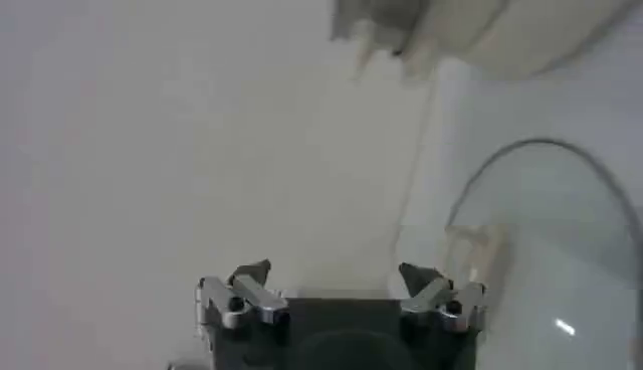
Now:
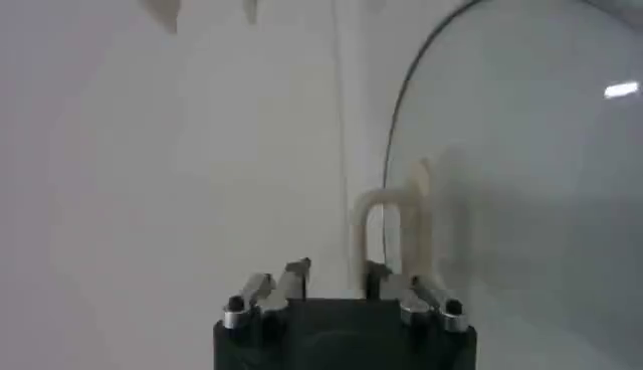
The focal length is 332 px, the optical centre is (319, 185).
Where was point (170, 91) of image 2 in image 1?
[291, 85]
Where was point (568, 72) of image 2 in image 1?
[599, 211]
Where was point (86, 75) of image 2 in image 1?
[232, 57]
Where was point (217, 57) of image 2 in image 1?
[335, 67]
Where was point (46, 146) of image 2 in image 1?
[188, 103]
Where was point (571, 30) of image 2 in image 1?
[608, 191]
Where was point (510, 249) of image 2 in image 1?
[534, 290]
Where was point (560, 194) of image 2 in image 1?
[574, 270]
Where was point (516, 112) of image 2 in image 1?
[565, 215]
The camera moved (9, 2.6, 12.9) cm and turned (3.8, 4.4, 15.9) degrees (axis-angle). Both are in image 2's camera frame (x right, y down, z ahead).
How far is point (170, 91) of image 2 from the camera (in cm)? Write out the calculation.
Same point in image 1: (291, 85)
Lens distortion: small
Without the rotation = (291, 85) rotated by (-3.8, -4.4, -15.9) degrees = (243, 122)
Disparity in x = 243 − 170 = 73 px
Pixels from centre = 243 − 319 = -76 px
Depth = (focal length × move right − pixels from centre × move ahead) ÷ disparity = (332 × 9 − (-76) × 12.9) ÷ 73 = (2988 − (-980.4)) ÷ 73 = 3968.4 ÷ 73 = 54.4 cm
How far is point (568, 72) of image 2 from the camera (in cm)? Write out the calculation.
Same point in image 1: (599, 211)
Lens distortion: small
Without the rotation = (599, 211) rotated by (-3.8, -4.4, -15.9) degrees = (558, 161)
Disparity in y = 161 − 72 = 89 px
Pixels from centre = 161 − 185 = -24 px
Depth = (focal length × move down − pixels from centre × move ahead) ÷ disparity = (332 × 2.6 − (-24) × 12.9) ÷ 89 = (863.2 − (-309.6)) ÷ 89 = 1172.8 ÷ 89 = 13.2 cm
